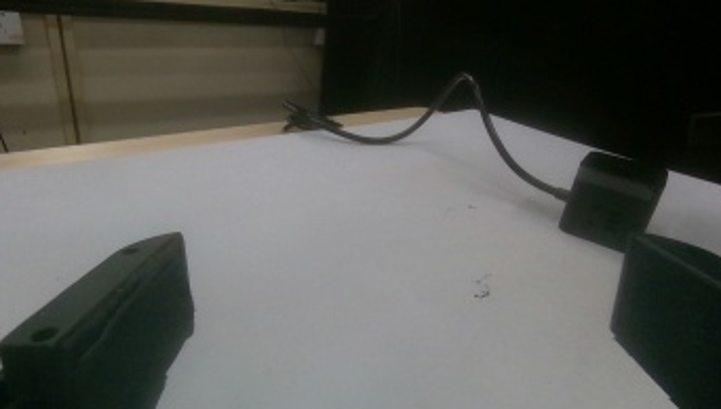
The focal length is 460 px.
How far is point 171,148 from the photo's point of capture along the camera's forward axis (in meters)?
0.428

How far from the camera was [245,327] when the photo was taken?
226mm

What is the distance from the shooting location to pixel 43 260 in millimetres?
253

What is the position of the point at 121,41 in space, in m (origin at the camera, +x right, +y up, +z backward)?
(-0.719, 0.490, -1.374)

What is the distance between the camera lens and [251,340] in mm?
218

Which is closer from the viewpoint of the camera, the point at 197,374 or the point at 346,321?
the point at 197,374

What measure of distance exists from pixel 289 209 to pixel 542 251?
19.1 centimetres

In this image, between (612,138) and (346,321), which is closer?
(346,321)

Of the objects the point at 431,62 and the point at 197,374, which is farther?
the point at 431,62

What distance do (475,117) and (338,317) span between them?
0.527 meters

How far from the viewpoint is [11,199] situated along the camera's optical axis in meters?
0.309

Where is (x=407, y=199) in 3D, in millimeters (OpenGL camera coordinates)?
(40, 4, -395)

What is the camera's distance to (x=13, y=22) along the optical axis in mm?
1160

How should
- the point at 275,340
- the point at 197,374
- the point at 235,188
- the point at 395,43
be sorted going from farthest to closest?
the point at 395,43
the point at 235,188
the point at 275,340
the point at 197,374

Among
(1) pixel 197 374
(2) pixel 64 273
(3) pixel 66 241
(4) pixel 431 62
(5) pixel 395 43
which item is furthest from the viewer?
(5) pixel 395 43

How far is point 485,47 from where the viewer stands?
3.362 ft

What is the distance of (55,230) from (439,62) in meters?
1.021

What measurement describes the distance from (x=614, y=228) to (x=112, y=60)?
1470 mm

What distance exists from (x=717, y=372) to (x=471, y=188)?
1.214 feet

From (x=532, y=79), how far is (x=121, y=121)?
1234mm

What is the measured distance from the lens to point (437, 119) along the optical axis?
65.6 cm

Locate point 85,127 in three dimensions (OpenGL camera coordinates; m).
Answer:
(-0.848, 0.237, -1.400)

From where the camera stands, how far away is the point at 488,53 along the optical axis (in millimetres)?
1022
